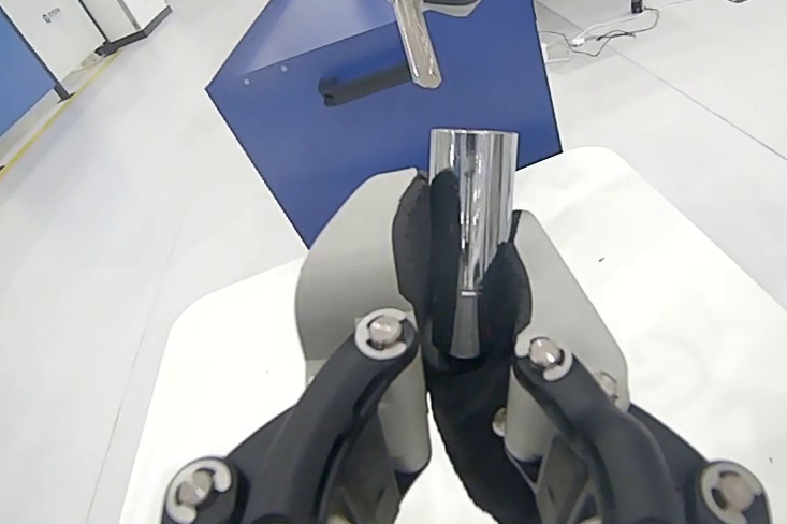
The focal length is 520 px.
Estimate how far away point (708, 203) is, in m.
1.409
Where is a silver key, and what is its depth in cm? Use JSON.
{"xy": [414, 37], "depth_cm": 13.7}
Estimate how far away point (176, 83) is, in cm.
375.6
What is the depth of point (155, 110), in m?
3.430
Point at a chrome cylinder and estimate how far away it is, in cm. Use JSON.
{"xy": [470, 206], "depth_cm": 11.8}
